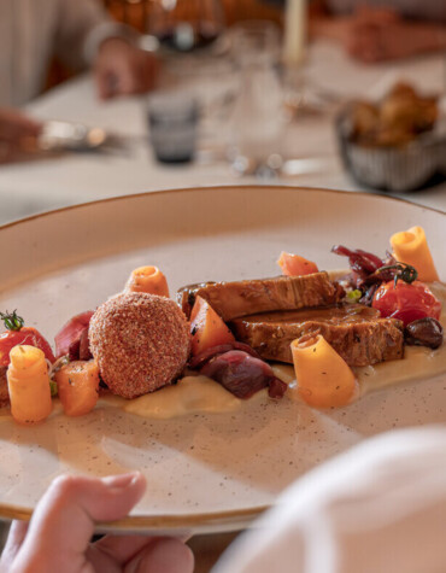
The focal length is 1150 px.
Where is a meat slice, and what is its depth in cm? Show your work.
Pixel: (329, 323)
Edge pixels: (230, 327), (403, 337)
Apparent size = sqrt((403 - 230)**2 + (337 - 327)**2) = 173 px
Real size ~ 7.9 cm
Distance = focal length * real size / apparent size = 1150 * 7.9 / 173 = 52.5 cm
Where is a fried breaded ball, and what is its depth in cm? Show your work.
Pixel: (139, 343)
Edge pixels: (133, 397), (145, 293)
Apparent size = sqrt((145 - 133)**2 + (397 - 293)**2) = 105 px
Real size ~ 4.5 cm
Distance = focal length * real size / apparent size = 1150 * 4.5 / 105 = 49.3 cm
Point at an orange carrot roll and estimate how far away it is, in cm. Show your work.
Pixel: (29, 385)
Edge pixels: (24, 345), (31, 422)
Apparent size = sqrt((31 - 24)**2 + (422 - 345)**2) = 77 px
Real size ~ 3.3 cm
Distance = focal length * real size / apparent size = 1150 * 3.3 / 77 = 49.3 cm
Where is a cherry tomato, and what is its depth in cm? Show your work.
Pixel: (406, 302)
Edge pixels: (374, 297), (440, 305)
Apparent size = sqrt((440 - 374)**2 + (305 - 297)**2) = 66 px
Real size ~ 3.2 cm
Distance = focal length * real size / apparent size = 1150 * 3.2 / 66 = 55.8 cm
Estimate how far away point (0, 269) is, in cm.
59.5
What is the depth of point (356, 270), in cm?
56.3
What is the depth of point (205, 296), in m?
0.54
